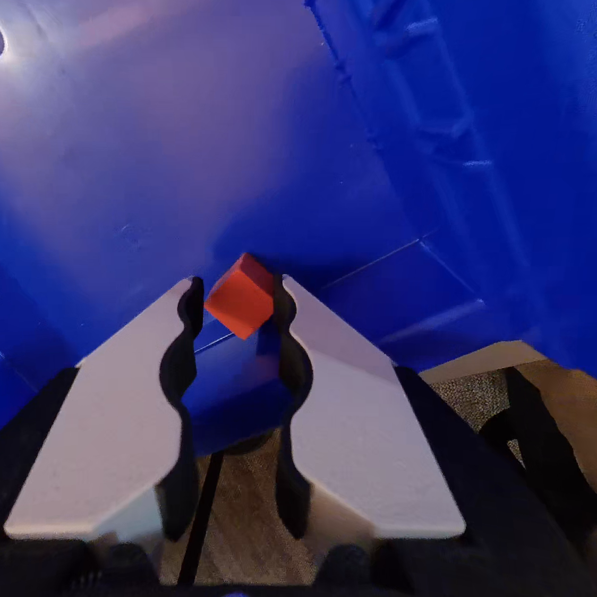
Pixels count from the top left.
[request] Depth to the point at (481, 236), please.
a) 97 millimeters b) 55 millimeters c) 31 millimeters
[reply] a
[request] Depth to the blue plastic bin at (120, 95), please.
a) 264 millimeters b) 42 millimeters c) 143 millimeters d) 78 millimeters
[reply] c
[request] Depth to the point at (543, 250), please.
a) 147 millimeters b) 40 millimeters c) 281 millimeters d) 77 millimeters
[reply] d
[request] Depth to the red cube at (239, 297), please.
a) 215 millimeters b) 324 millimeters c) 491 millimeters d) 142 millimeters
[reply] d
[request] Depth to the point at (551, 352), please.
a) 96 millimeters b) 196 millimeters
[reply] a
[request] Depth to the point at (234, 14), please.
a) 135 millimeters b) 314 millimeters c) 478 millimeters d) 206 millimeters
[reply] a
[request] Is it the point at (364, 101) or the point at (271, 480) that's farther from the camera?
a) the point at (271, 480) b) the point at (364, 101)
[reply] a
